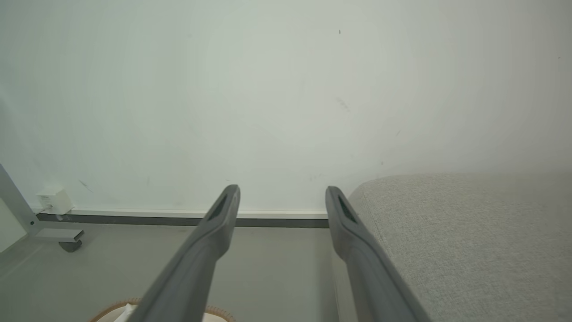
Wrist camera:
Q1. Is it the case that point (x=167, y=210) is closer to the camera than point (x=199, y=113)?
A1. No.

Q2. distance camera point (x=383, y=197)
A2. Roughly 36.1 cm.

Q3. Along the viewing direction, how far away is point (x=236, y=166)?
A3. Roughly 68.5 cm.

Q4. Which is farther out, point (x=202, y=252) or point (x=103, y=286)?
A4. Point (x=103, y=286).

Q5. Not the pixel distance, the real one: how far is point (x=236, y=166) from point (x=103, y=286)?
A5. Roughly 51.3 cm.

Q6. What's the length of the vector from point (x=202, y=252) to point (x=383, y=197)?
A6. Roughly 34.4 cm.

